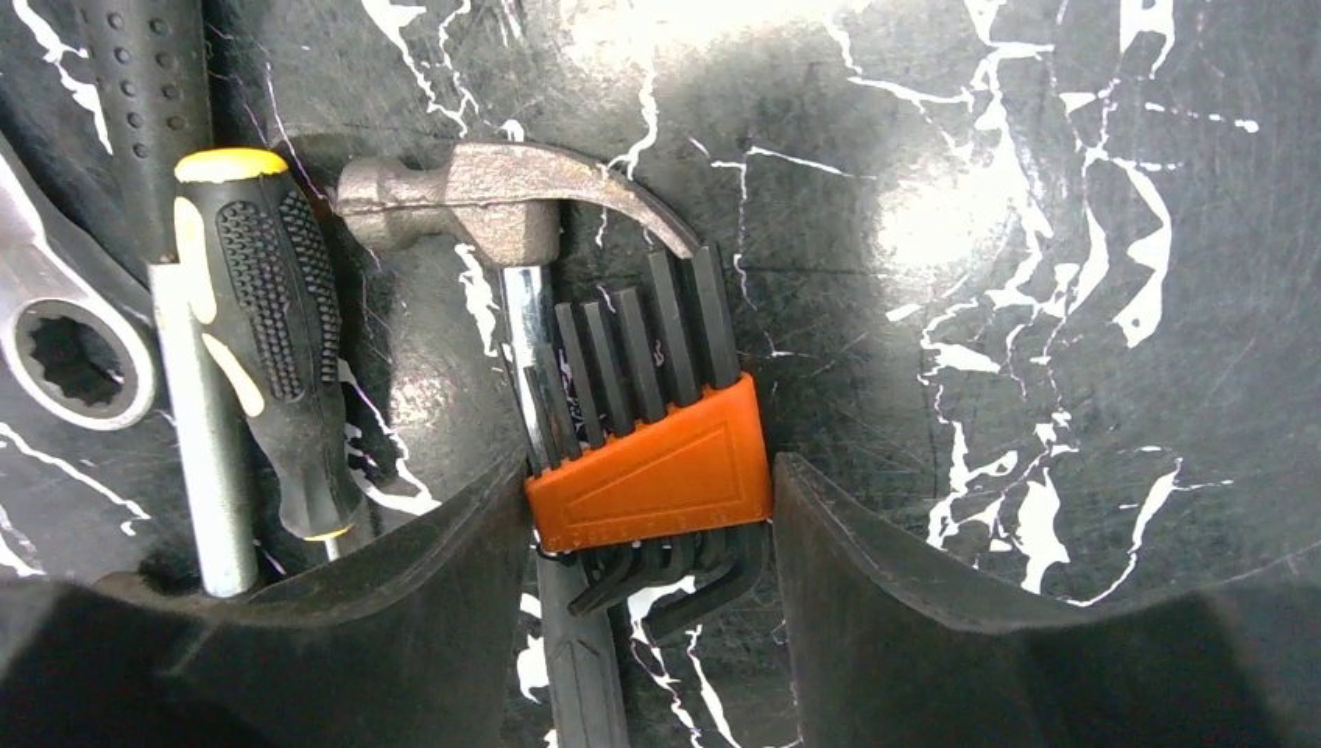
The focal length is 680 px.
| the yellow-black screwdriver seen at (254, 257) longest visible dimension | 85 millimeters |
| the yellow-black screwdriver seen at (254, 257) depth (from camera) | 122 millimeters |
